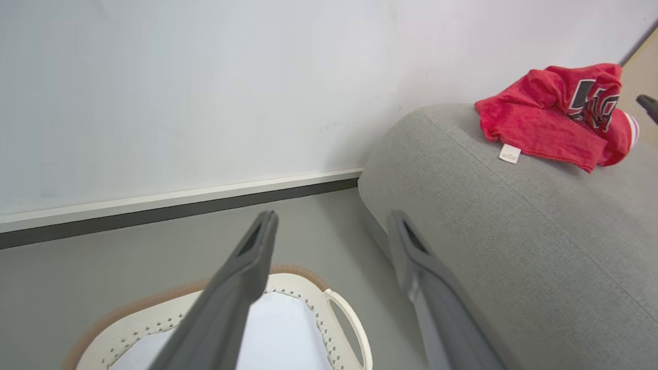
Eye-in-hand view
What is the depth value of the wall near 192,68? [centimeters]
around 39.2 cm

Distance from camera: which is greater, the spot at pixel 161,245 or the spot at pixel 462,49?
the spot at pixel 462,49

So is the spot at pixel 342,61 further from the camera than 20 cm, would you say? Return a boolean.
true

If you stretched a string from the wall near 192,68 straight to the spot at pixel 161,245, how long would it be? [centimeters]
around 32.7 cm

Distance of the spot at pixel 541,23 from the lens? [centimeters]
around 70.7 cm

